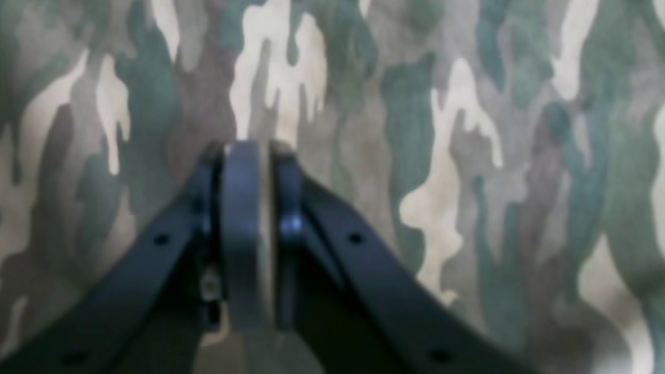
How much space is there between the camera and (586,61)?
208mm

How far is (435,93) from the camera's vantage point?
195 mm

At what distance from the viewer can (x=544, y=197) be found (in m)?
0.194

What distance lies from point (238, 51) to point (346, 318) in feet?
0.468

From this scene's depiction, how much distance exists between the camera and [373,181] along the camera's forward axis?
18.5 cm

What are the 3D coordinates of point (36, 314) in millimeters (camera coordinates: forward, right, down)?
(158, -116, 50)

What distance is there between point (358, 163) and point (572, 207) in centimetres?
8.6

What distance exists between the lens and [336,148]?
0.188 metres

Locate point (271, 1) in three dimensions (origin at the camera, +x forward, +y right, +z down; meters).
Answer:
(0.192, -0.027, -0.080)

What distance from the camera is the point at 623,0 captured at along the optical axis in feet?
0.706

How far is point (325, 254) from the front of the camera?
0.269 ft

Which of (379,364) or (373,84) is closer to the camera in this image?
(379,364)

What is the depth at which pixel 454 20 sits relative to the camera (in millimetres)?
203

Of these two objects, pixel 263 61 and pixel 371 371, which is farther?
pixel 263 61

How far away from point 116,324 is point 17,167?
14.6cm

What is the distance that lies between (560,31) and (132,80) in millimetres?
182

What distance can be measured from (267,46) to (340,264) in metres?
0.137

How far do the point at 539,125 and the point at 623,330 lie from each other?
0.084 meters

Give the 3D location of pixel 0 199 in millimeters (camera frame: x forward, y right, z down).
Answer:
(162, -134, 5)

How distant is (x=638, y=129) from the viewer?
0.669 feet

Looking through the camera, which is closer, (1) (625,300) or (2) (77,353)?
(2) (77,353)
